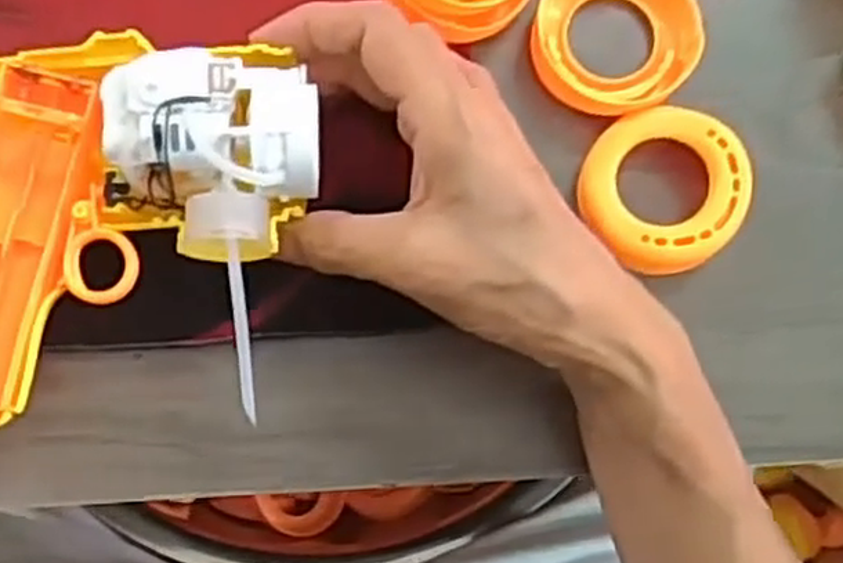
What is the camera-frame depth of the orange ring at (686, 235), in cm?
34.3
